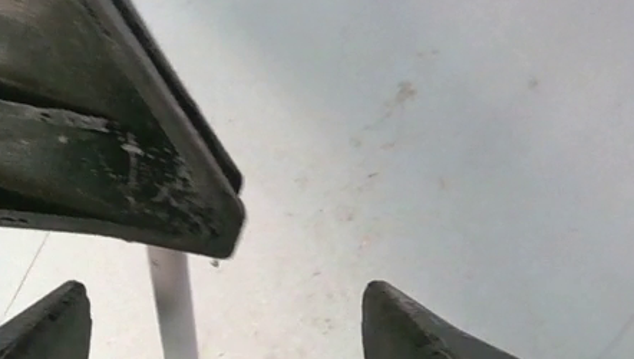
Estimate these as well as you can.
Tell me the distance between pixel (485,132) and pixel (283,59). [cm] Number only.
12.1
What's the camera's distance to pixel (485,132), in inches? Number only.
14.2
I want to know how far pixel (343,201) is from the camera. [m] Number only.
0.347
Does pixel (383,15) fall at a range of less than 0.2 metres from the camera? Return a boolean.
False
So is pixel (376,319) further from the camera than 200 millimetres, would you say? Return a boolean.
False
